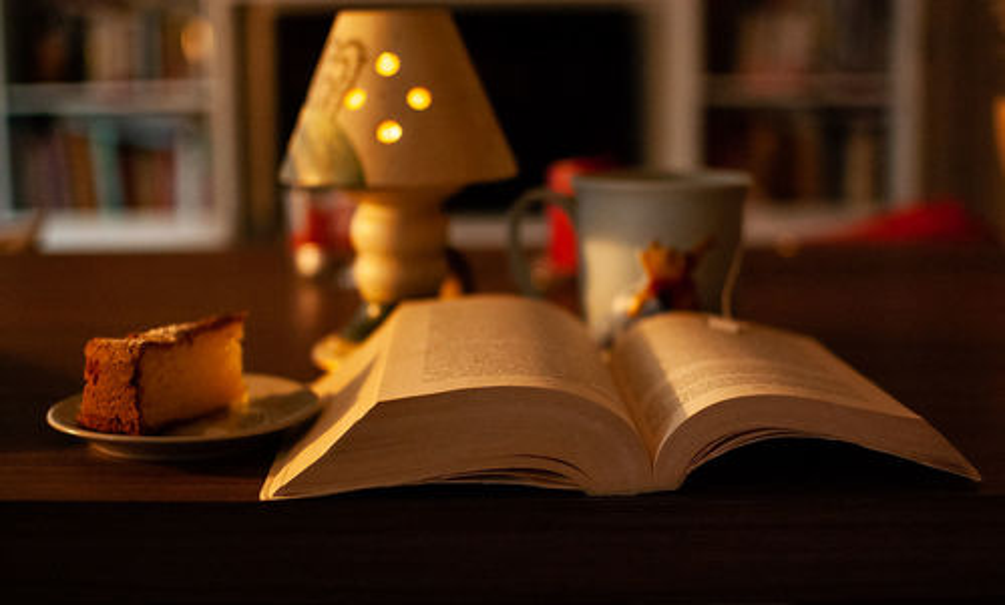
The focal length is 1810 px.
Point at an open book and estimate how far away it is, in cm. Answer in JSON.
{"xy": [575, 405], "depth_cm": 68.9}
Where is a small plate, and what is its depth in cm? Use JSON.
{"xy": [204, 431], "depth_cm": 72.8}
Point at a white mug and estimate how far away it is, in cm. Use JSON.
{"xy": [646, 242], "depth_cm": 90.3}
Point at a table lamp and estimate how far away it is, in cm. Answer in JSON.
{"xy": [396, 141], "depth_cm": 86.6}
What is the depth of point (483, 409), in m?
0.686
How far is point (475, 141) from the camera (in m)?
0.883
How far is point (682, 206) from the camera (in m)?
0.897
